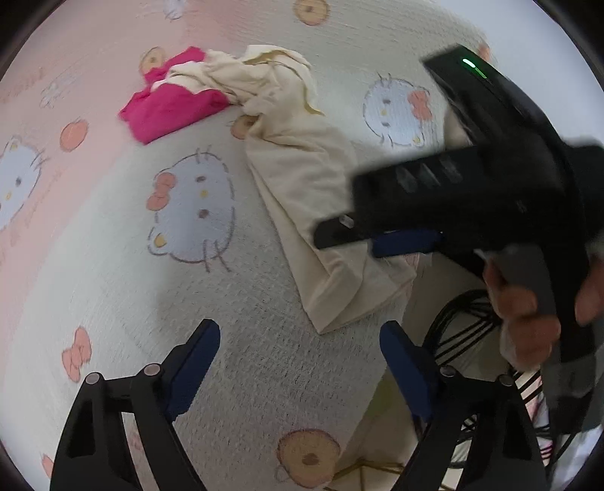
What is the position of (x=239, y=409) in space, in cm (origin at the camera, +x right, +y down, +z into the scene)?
(-4.2, 10.7, 13.2)

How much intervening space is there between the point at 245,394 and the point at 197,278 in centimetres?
9.5

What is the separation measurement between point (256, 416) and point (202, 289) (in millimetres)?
102

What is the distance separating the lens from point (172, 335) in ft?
0.48

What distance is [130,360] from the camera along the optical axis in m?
0.13

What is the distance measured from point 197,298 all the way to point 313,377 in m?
0.10

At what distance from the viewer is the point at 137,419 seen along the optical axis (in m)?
0.04

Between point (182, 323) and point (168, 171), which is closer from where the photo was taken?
point (182, 323)

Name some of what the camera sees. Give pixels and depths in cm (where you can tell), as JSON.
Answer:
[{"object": "cartoon-cat blanket", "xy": [251, 352], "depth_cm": 15.0}, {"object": "magenta garment", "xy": [173, 110]}]

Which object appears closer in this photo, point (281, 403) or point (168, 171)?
point (281, 403)

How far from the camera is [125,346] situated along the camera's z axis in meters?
0.14

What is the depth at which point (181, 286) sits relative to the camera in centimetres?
16.5

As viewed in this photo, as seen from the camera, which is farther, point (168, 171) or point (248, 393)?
point (168, 171)

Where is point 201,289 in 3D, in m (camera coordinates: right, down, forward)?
(-0.076, 0.027, 0.166)

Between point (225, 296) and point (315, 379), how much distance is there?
0.09 metres

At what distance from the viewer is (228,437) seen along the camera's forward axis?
0.396ft

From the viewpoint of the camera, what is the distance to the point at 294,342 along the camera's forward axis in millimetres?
156

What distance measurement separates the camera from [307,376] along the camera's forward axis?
0.482ft
